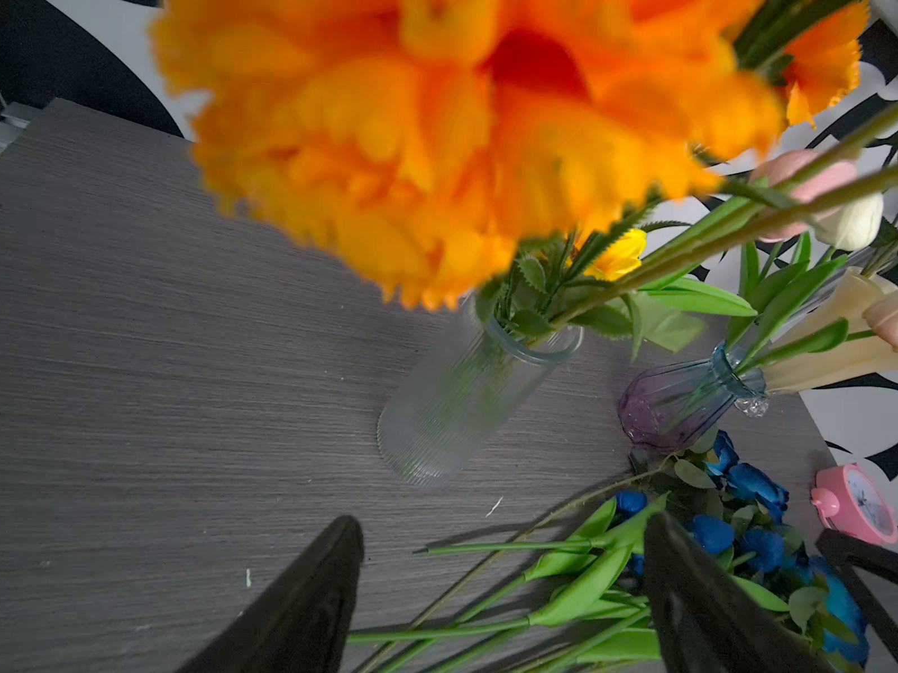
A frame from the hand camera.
[request] lateral offset of the purple vase near (x=678, y=398) from the gripper fingers in centimetres?
[reply] 19.5 cm right
[request] Depth to the purple vase near (x=678, y=398), please. I need it in centimetres.
[reply] 40.1 cm
